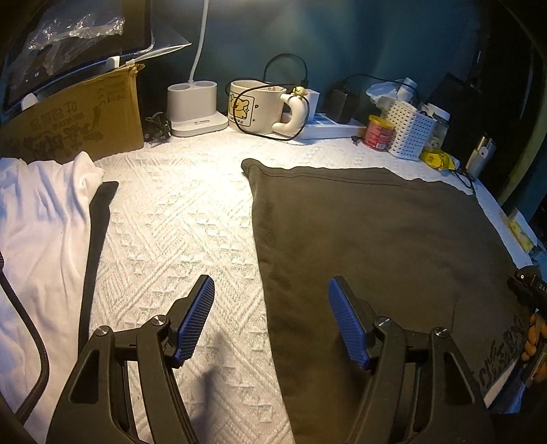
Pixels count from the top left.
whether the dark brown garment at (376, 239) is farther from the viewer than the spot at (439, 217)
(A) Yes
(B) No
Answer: (B) No
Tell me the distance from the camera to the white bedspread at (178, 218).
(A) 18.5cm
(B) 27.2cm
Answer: (A) 18.5cm
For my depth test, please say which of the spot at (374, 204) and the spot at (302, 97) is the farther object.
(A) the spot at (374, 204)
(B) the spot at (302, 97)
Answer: (B) the spot at (302, 97)
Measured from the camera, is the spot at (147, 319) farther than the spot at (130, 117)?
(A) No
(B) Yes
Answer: (A) No
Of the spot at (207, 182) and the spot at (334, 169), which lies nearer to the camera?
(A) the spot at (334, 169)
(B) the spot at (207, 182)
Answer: (B) the spot at (207, 182)
